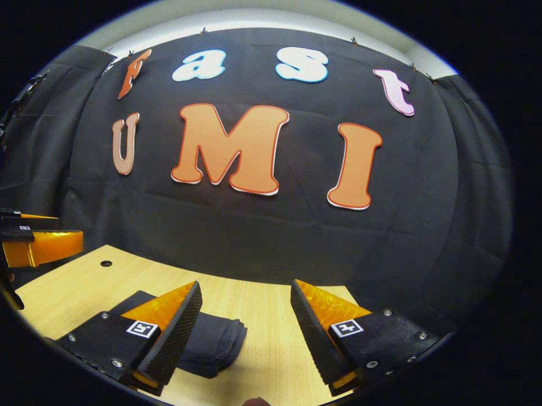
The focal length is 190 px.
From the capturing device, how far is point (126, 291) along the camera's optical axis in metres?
0.380

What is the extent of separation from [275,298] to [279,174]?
1.545 feet

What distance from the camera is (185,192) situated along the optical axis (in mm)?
564

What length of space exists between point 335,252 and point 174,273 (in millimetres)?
615

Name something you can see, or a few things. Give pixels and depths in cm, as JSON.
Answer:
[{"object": "jeans", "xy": [214, 341], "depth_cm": 28.2}, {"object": "table", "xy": [271, 316], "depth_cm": 45.4}, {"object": "wall", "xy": [243, 237], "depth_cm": 60.3}]

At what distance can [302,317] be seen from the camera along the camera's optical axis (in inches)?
4.07

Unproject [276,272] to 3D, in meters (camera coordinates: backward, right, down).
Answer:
(-0.644, 0.029, 0.296)

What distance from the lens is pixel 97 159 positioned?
1.745 ft

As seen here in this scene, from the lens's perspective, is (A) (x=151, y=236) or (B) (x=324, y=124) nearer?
(B) (x=324, y=124)

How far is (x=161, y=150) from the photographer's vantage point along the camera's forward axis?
532 mm

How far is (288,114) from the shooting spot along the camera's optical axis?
501mm

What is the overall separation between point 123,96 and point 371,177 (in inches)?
43.49

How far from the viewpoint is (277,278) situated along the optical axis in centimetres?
65.3

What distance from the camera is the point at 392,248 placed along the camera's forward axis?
628 mm

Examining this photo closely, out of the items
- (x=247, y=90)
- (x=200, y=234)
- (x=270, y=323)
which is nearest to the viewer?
(x=270, y=323)

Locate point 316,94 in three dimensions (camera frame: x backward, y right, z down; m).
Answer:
(-0.492, 0.168, -0.408)

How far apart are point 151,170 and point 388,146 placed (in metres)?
0.871

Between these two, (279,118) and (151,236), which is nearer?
(279,118)
